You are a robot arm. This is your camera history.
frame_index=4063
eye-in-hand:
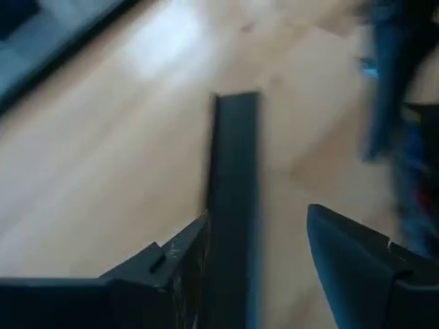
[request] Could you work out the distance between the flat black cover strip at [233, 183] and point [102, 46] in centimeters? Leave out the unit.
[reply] 32.0
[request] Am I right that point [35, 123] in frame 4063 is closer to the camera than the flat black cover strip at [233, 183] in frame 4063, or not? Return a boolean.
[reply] false
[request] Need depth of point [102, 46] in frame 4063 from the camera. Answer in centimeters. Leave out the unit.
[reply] 44.9
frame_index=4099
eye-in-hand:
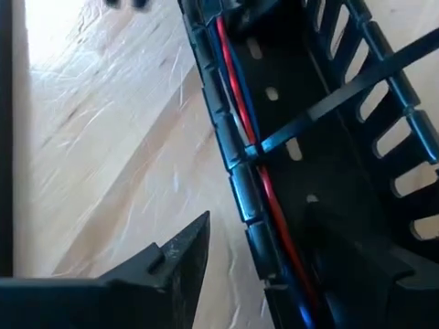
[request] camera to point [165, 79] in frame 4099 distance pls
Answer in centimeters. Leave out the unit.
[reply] 12.4
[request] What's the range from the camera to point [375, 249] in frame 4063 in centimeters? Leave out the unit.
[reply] 6.8
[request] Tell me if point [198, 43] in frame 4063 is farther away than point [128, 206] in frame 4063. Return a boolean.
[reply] true
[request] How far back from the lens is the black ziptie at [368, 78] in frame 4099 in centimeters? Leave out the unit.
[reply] 7.9
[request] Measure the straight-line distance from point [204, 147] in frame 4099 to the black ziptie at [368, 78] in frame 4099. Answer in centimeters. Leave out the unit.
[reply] 6.0
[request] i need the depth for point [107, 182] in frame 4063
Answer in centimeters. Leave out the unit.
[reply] 32.5
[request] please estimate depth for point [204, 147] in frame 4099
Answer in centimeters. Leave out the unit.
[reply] 11.3
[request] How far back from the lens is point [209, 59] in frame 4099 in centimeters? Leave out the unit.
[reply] 10.8
